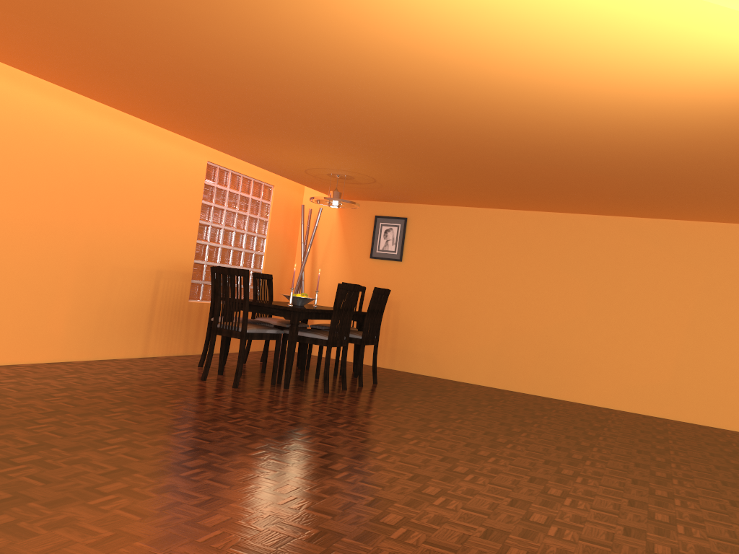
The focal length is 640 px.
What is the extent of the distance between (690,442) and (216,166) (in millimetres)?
4384

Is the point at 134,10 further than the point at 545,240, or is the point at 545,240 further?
the point at 545,240

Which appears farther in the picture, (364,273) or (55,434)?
(364,273)

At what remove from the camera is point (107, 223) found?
4683mm

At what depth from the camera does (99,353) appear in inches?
187

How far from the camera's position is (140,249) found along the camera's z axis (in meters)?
5.00

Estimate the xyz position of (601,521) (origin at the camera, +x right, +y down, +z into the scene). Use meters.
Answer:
(0.88, 0.93, 2.42)

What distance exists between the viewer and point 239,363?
4311 millimetres

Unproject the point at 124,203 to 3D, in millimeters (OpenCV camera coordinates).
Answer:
(-1840, -555, 4806)

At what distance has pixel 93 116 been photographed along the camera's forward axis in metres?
4.47

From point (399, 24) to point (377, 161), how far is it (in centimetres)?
241

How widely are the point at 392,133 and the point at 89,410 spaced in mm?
2253

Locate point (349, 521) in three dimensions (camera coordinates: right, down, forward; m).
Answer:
(-0.06, 0.80, 2.09)

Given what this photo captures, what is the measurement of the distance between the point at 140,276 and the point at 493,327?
10.6 feet

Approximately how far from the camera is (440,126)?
3.55 m

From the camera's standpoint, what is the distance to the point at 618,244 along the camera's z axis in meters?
5.74

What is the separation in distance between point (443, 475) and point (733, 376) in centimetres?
368

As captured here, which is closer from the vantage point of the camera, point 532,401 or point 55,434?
point 55,434

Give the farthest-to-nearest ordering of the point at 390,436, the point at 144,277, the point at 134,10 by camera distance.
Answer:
the point at 144,277, the point at 390,436, the point at 134,10

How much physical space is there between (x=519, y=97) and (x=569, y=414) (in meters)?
2.97

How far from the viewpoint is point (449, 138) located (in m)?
3.78

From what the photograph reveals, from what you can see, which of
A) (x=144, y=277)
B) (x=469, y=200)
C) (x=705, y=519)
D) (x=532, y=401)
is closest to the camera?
(x=705, y=519)

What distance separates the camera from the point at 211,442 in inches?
112
